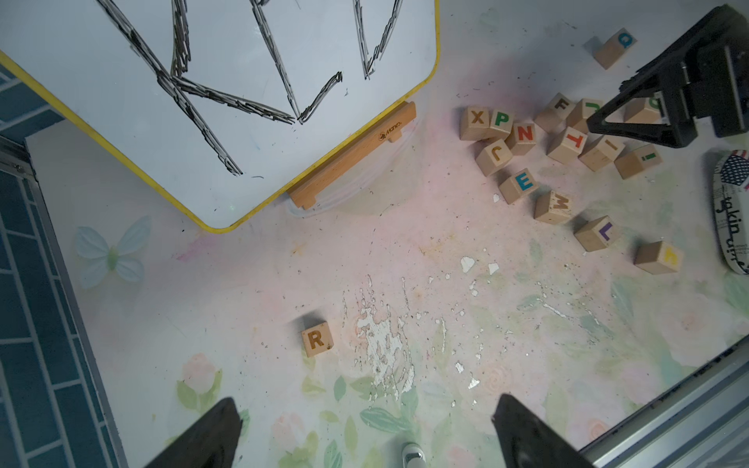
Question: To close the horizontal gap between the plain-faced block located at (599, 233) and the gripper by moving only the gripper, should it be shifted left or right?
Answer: right

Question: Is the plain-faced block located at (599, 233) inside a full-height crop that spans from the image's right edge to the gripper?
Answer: yes

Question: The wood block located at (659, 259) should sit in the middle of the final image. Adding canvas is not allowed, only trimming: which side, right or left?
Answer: left

